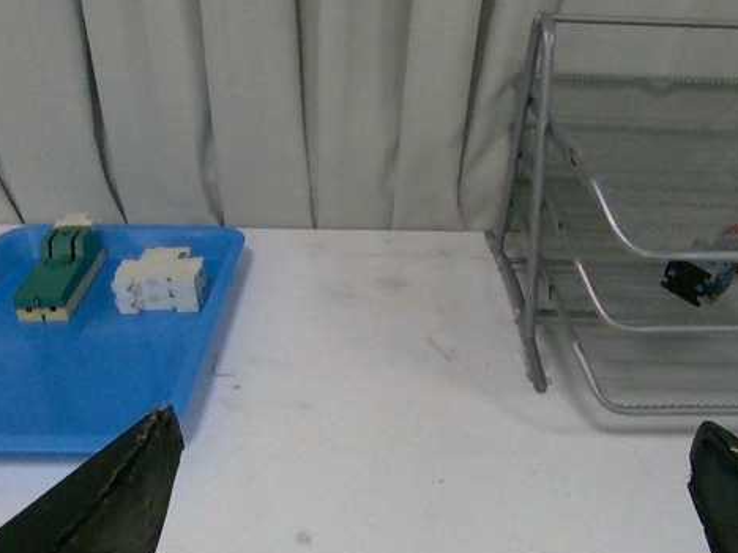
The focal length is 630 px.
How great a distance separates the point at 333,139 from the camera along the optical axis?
66.7 centimetres

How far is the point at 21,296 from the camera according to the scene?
562 mm

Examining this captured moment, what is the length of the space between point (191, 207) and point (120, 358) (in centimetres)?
23.4

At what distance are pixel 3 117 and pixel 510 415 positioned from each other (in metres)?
0.59

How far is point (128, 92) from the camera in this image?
638 millimetres

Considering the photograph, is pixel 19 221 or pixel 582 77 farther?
pixel 19 221

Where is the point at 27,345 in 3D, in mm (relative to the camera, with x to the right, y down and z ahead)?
(-301, 61, 551)

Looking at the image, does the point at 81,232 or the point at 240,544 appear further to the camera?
the point at 81,232

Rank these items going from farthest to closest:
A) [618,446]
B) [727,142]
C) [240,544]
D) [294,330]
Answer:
[727,142] > [294,330] > [618,446] > [240,544]

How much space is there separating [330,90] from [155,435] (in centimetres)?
58.6

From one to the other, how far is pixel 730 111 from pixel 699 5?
11.7 cm

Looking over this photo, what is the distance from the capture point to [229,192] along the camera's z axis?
27.81 inches

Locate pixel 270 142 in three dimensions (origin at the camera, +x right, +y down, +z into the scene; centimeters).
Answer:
(-10.5, -14.3, 67.2)

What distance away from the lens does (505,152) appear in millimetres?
679

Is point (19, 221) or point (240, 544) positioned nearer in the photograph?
point (240, 544)

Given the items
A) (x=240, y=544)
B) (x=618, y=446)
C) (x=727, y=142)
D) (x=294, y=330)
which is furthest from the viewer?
(x=727, y=142)

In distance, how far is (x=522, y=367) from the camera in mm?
529

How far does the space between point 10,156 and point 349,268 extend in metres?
0.39

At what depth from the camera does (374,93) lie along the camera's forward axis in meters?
0.65

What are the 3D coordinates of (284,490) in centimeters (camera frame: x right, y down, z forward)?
(-5.6, 14.3, 41.8)

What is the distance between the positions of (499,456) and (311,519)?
0.458 feet

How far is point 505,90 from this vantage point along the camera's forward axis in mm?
640

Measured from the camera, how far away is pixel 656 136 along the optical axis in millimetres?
663
